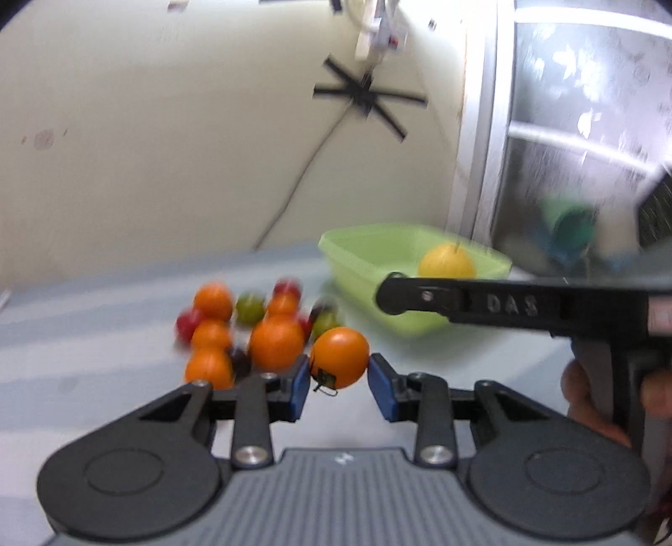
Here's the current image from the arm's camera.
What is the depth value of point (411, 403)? 10 cm.
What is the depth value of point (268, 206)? 46 cm.
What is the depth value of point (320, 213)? 51 cm.
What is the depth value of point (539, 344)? 27 cm.
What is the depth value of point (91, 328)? 24 cm.
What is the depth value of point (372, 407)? 20 cm.
